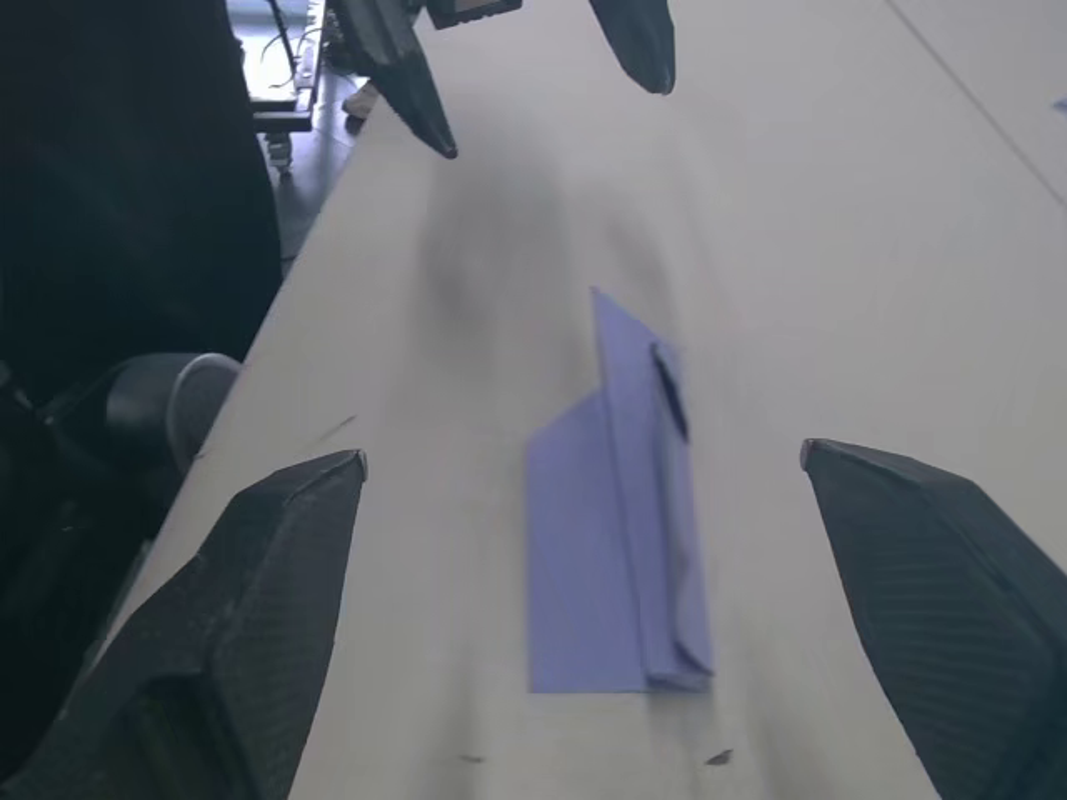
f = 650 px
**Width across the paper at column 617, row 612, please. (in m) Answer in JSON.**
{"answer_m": 0.050}

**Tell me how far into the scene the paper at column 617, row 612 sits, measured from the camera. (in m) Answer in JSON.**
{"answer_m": 0.178}

